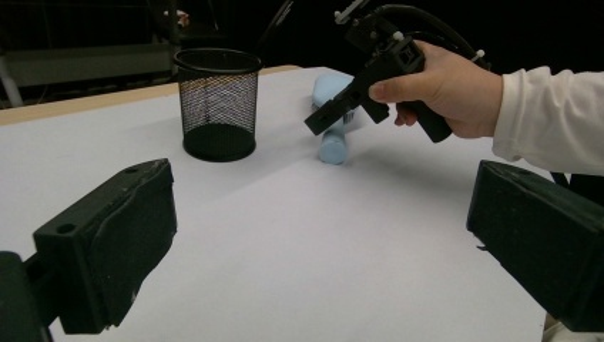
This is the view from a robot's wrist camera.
Question: If I drew a straight line from the cup @ (x=217, y=100) to the brush @ (x=335, y=143), how long would it be in m?
Answer: approx 0.135 m

Question: the camera and the cup @ (x=217, y=100) less than 0.52 m apart? Answer yes or no.
Answer: yes

Question: Who's closer to the camera, the spot at (x=188, y=29) or the brush @ (x=335, y=143)?
Answer: That would be the brush @ (x=335, y=143).

Question: Give me the direct distance from the spot at (x=188, y=29) to the spot at (x=110, y=61). Measure in m.
Answer: It's about 0.610 m.

Question: Which object has the greater depth, the spot at (x=110, y=61) or the spot at (x=198, y=297)?
Answer: The farther one is the spot at (x=110, y=61).

Question: The spot at (x=292, y=178) and the spot at (x=173, y=252): which of them is farther from the lens?
Answer: It's the spot at (x=292, y=178).

Question: I'm wondering how far the spot at (x=385, y=281) is from the spot at (x=292, y=178). Measure in m.
Answer: The distance is about 0.141 m.

